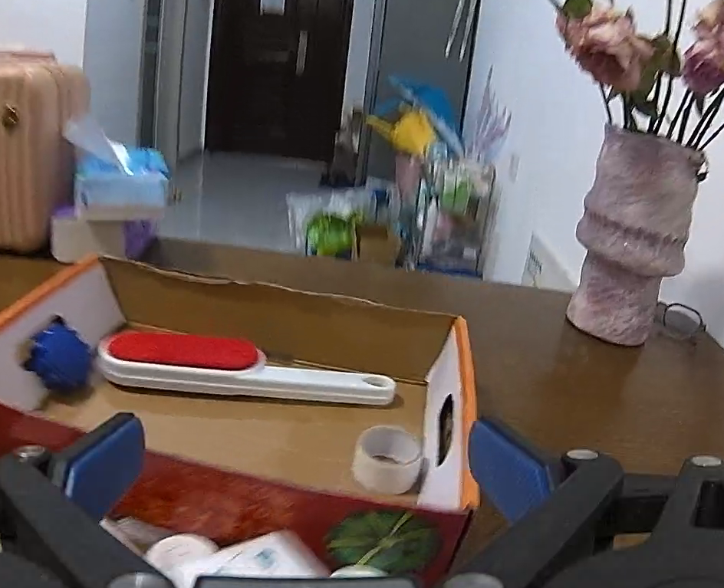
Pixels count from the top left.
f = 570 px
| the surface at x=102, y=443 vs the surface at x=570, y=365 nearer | the surface at x=102, y=443 |
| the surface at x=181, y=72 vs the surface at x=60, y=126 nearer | the surface at x=60, y=126 |
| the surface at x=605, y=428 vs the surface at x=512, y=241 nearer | the surface at x=605, y=428 |
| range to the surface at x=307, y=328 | 477 mm |
